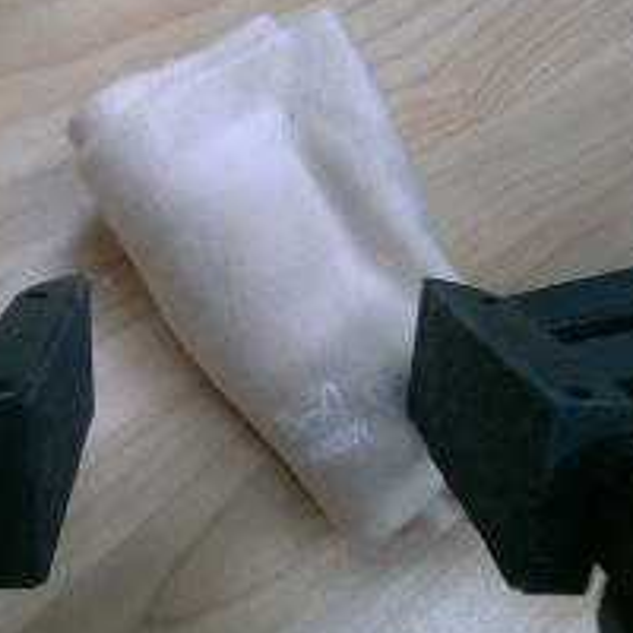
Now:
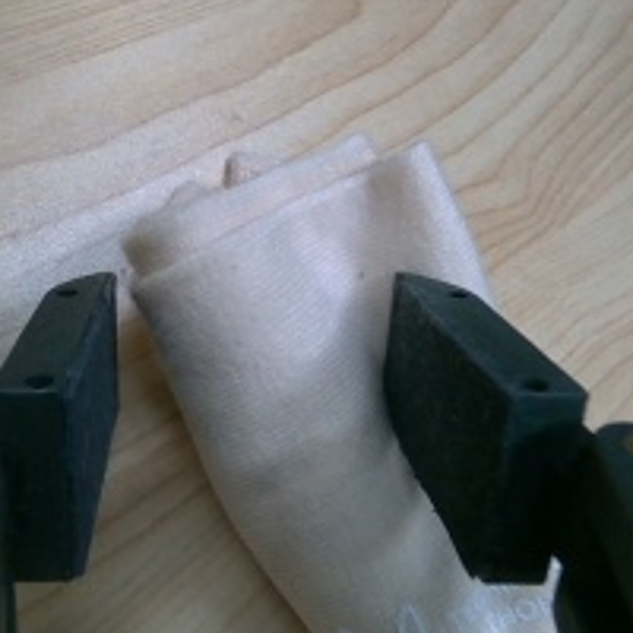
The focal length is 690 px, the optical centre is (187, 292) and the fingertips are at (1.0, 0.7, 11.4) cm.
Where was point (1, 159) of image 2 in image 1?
[2, 68]
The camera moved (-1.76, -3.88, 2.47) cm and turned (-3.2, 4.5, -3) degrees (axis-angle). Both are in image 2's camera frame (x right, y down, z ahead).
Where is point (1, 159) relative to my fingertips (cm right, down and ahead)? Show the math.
Match in image 1: (2, 68)
Lens distortion: small
Without the rotation = (2, 68) rotated by (3.2, -4.5, 3) degrees = (-48, 7)
Shift in y = 7 - 159 = -152 px
Pixels from centre = 7 - 292 = -285 px
Depth = (focal length * move down - pixels from centre * move ahead) / shift = (690 * (-3.88) - (-285) * 2.47) / (-152) = (-2677.2 - (-703.95)) / (-152) = -1973.25 / (-152) = 13.0 cm
Right of the camera = (x - centre x) * depth / focal length = (1 - 187) * 13.0 / 690 = -3.5 cm
Down from the camera = (y - centre y) * depth / focal length = (159 - 292) * 13.0 / 690 = -2.5 cm
Offset = (right, down, depth) - fingertips = (-3.5, -2.5, 13.0) - (1.0, 0.7, 11.4) = (-4.5, -3.2, 1.6) cm
Would closing now pinch that exact spot? no
